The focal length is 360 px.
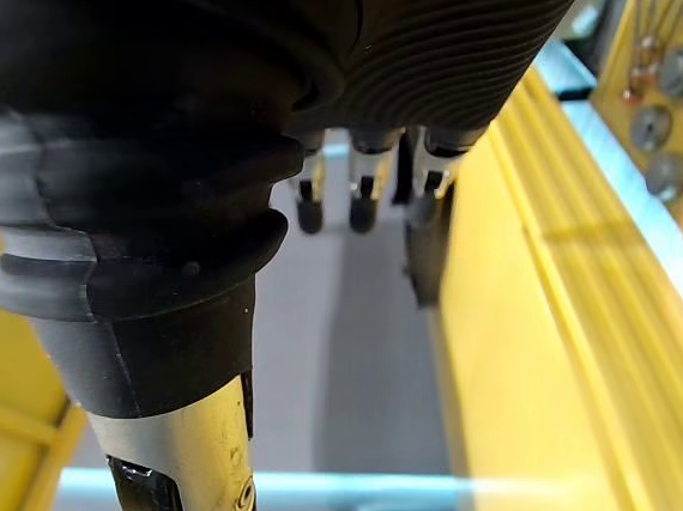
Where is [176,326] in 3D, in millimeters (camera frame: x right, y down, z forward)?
(-31, 13, 65)

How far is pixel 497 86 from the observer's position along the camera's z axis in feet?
0.29

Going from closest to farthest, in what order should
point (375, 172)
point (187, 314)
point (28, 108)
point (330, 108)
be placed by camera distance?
point (28, 108)
point (187, 314)
point (330, 108)
point (375, 172)

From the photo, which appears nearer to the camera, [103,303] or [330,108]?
[103,303]

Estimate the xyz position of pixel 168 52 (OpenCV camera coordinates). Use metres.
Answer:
(-0.022, -0.026, 0.046)

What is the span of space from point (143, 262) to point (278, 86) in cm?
3.7

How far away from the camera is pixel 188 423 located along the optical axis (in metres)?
0.07

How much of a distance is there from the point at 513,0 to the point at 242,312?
0.253ft

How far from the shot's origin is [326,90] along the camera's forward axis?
2.84 inches

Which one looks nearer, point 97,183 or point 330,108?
point 97,183

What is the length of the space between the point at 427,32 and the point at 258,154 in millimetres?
39

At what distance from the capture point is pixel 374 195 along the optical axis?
16.2cm

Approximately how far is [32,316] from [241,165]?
0.04 m

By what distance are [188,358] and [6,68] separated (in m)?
0.05

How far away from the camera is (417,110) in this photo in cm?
9.5

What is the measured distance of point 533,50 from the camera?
0.08 meters

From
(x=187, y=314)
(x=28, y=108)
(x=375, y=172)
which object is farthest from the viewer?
(x=375, y=172)

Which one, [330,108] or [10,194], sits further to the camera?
[330,108]

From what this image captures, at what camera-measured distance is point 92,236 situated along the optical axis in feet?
0.17

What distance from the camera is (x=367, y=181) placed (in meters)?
0.15

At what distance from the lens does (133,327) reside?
6.2 cm

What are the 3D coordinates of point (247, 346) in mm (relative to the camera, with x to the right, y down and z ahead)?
(-22, 21, 81)
